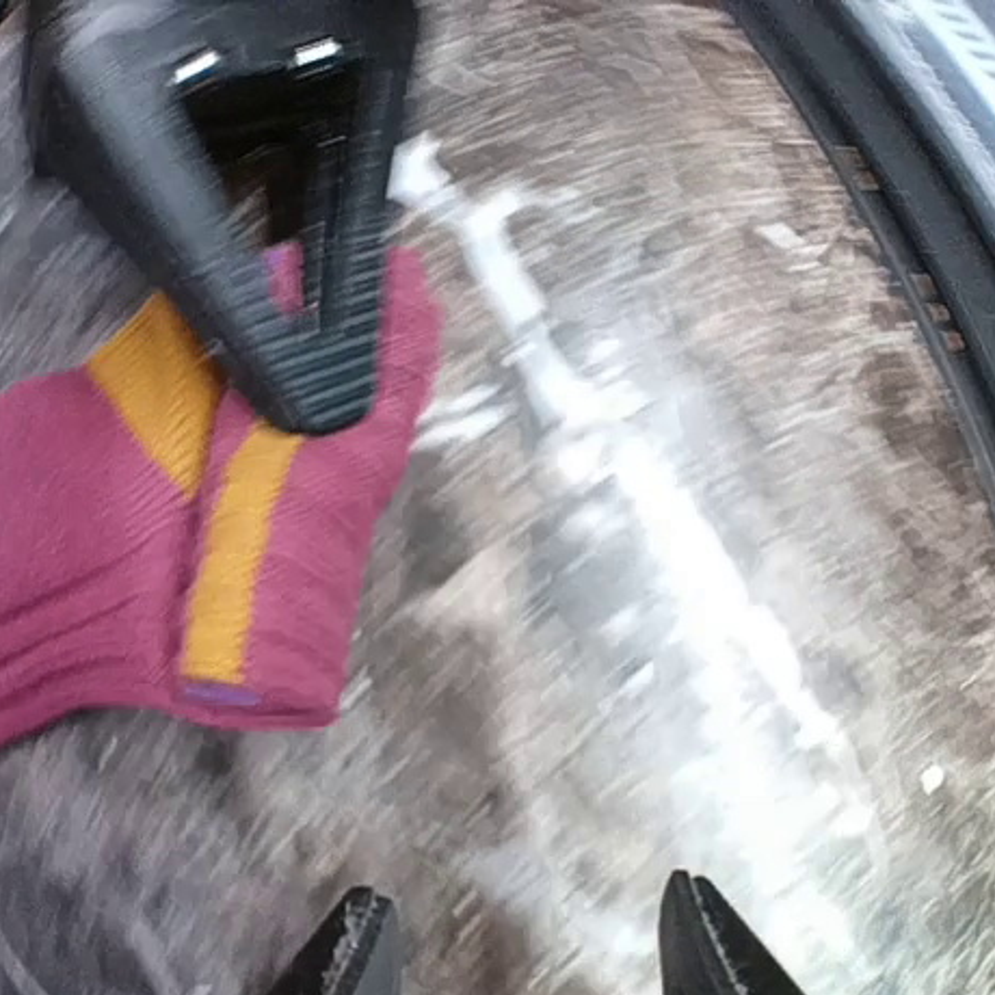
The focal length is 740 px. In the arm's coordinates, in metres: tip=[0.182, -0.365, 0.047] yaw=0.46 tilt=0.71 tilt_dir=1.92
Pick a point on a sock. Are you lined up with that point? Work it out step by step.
Sock: pixel (24, 589)
Where the gripper would land if it went straight down: (512, 871)
Offset right in the picture ≈ -0.091 m
Offset up in the picture ≈ 0.047 m
Picture right, in the arm's axes = (cos(yaw), sin(yaw)) = (cos(0.46), sin(0.46)) = (0.896, 0.444)
Picture up, in the arm's axes = (-sin(yaw), cos(yaw)) = (-0.444, 0.896)
Move = offset right * picture right + offset up * picture up = -0.091 * (0.896, 0.444) + 0.047 * (-0.444, 0.896) = (-0.102, 0.002) m
Goal = tip + move = (0.182, -0.365) + (-0.102, 0.002) = (0.080, -0.363) m
Length of the move = sqrt((-0.102)^2 + 0.002^2) = 0.102 m
Lined up (within 0.02 m)? 0.102 >= 0.02, so no
